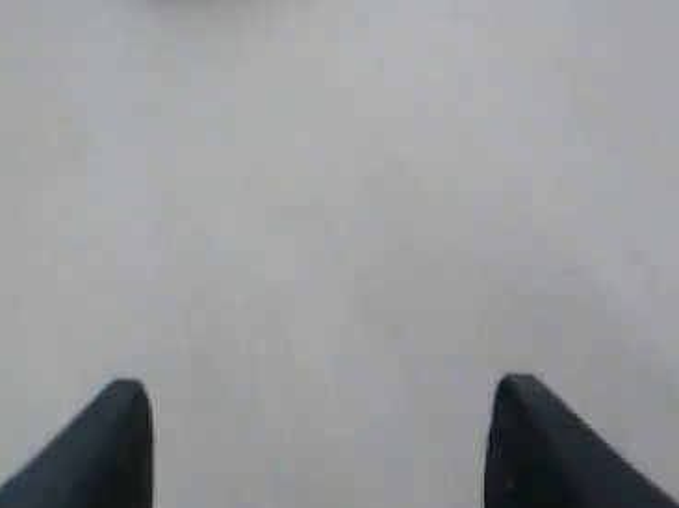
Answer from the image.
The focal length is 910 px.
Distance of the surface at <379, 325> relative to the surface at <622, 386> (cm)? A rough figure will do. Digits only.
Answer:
8
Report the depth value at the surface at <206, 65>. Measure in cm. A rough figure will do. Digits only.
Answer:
51
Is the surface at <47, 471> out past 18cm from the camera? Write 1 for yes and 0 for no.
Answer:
0
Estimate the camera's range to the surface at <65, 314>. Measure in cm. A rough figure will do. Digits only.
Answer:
35
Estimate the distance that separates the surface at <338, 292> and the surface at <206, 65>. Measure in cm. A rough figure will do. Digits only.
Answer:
22
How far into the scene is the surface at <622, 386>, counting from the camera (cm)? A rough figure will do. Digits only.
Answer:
29
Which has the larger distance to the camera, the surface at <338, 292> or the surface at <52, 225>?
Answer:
surface at <52, 225>
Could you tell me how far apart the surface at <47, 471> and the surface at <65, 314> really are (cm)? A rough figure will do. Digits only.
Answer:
27
